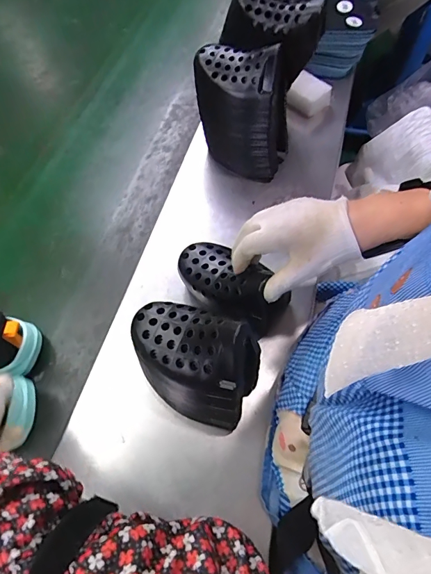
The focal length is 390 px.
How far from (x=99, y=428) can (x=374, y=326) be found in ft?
1.11

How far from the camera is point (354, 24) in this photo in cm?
67.4

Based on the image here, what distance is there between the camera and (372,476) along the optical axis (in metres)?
0.20

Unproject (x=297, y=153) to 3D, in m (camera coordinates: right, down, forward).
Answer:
(0.133, -0.215, 0.635)

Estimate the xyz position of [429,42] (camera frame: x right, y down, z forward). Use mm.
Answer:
(644, -736, 1178)

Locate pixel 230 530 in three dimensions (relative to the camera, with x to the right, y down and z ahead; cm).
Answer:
(0.9, 15.0, 24.2)

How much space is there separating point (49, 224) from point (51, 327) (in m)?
0.18

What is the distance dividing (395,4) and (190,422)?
1.26m

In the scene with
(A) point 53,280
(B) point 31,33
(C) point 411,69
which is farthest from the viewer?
(C) point 411,69

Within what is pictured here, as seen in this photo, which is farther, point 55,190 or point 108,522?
point 55,190

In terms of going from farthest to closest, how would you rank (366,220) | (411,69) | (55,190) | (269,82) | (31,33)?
(411,69) → (31,33) → (55,190) → (269,82) → (366,220)

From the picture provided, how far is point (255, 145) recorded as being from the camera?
21.71 inches

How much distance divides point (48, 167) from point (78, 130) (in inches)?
3.80

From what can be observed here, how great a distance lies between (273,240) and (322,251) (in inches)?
1.84

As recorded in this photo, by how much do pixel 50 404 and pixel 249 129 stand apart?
43.1cm

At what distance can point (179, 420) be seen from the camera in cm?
43.6

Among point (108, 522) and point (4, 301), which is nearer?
point (108, 522)

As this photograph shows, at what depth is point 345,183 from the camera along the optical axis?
31.97 inches

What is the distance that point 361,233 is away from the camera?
1.211ft

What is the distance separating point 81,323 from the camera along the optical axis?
0.52 meters

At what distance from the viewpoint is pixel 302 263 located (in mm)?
374

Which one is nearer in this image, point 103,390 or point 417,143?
point 103,390

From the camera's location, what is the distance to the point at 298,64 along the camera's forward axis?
51.6cm
